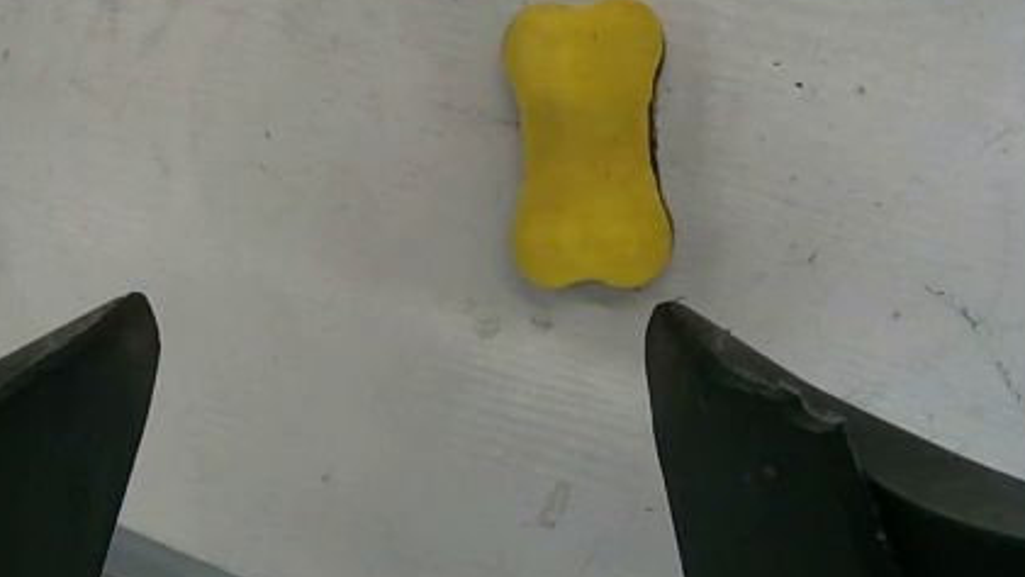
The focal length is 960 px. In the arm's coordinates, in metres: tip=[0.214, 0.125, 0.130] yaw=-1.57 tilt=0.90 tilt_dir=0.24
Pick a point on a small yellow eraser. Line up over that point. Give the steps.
Small yellow eraser: at (592, 222)
Going straight down, the gripper lands at: (525, 272)
Offset right in the image: about 0.017 m
Offset up in the image: about 0.013 m
Image right, in the arm's axes = (cos(yaw), sin(yaw)) = (cos(-1.57), sin(-1.57)) = (0.001, -1.000)
Image up, in the arm's axes = (-sin(yaw), cos(yaw)) = (1.000, 0.001)
Move = offset right * image right + offset up * image up = 0.017 * (0.001, -1.000) + 0.013 * (1.000, 0.001) = (0.013, -0.017) m
Goal = tip + move = (0.214, 0.125) + (0.013, -0.017) = (0.227, 0.108) m
Distance to move = sqrt(0.013^2 + (-0.017)^2) = 0.021 m
Lined up to begin with (within 0.02 m)? 0.021 >= 0.02, so no
